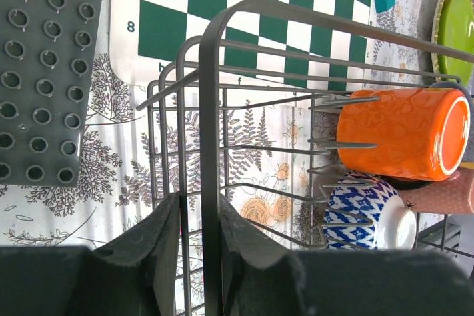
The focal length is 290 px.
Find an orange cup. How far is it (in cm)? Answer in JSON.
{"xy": [414, 123], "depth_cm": 24.4}
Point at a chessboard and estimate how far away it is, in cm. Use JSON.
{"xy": [153, 25], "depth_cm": 19.7}
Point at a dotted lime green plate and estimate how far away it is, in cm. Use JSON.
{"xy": [453, 23], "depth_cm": 44.7}
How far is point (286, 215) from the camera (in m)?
0.305
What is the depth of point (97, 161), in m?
0.189
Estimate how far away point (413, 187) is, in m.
0.313
